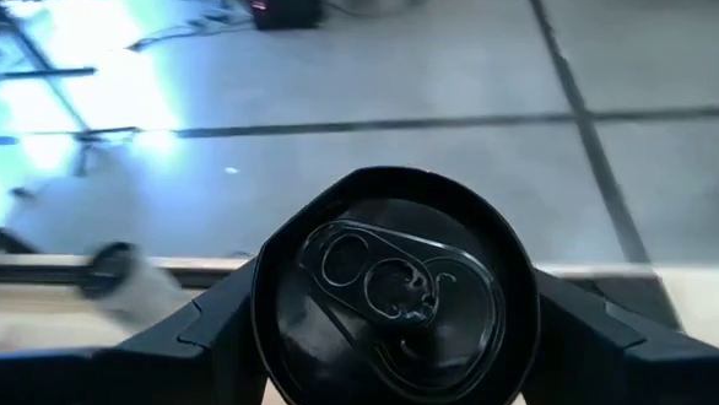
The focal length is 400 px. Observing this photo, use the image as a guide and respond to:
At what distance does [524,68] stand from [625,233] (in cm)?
115.9

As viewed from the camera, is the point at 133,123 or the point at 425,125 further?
the point at 133,123

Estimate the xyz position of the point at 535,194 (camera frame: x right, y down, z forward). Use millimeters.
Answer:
(729, -33, 1650)

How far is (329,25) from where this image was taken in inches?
110.43

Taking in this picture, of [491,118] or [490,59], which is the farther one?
[490,59]

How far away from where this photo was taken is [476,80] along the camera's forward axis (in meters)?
2.21

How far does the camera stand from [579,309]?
7.3 cm

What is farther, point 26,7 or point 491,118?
point 26,7

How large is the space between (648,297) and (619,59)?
2325 mm

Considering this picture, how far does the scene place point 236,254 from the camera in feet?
5.28

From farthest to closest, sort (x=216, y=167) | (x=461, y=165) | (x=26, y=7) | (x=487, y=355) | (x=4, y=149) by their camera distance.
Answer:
(x=26, y=7)
(x=4, y=149)
(x=216, y=167)
(x=461, y=165)
(x=487, y=355)

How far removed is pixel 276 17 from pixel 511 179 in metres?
2.03

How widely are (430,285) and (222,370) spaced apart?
1.62 inches

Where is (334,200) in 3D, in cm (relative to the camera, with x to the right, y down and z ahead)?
(-0.6, 0.0, 9.0)

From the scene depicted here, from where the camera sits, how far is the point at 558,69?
2.19 m

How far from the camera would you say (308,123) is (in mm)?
2108

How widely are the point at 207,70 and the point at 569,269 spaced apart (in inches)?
104.21

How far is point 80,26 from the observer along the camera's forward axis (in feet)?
10.66

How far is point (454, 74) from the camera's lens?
226.9 cm

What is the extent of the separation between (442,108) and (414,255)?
2.11 metres

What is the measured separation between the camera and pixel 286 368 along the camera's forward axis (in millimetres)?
78

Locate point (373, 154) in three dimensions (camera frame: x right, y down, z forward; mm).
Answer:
(67, -233, 1911)

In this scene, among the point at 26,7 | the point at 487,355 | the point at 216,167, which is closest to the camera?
the point at 487,355
